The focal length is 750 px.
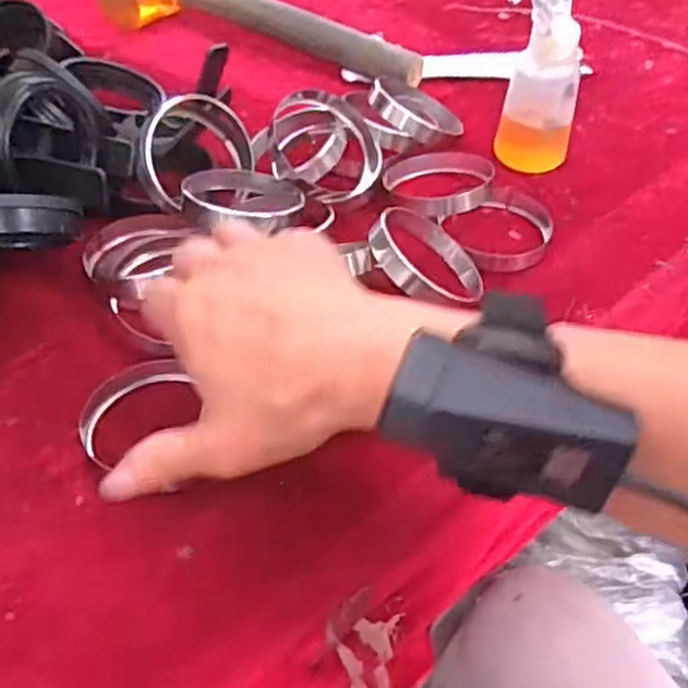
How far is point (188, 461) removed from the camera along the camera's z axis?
291 mm

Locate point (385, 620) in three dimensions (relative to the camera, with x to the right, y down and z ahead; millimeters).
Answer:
(20, 133, 349)

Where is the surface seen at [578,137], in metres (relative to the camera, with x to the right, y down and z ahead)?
(0.178, -0.155, 0.572)

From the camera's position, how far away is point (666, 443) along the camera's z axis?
22.6cm

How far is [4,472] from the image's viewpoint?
349mm

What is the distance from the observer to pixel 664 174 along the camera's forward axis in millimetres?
552

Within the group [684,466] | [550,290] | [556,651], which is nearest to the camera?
[684,466]

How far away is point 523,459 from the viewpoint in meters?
0.202

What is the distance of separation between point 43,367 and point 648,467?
30.1 centimetres

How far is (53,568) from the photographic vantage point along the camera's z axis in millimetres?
318

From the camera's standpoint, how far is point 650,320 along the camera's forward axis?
0.430 m

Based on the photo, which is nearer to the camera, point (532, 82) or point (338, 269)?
point (338, 269)

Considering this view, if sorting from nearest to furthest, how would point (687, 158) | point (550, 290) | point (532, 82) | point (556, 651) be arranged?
point (556, 651) → point (550, 290) → point (532, 82) → point (687, 158)

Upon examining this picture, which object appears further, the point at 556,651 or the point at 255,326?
the point at 556,651

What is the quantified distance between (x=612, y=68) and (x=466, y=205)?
275 mm

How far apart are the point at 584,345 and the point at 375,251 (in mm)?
176

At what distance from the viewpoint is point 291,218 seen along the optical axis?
443 mm

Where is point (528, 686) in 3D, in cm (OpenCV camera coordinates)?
(10.0, 18.6, 38.9)

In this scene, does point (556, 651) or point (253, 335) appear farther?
point (556, 651)

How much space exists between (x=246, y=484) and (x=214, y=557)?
0.035m

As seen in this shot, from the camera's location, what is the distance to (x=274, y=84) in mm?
614

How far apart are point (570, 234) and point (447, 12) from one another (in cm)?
34.6

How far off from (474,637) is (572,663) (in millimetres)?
61
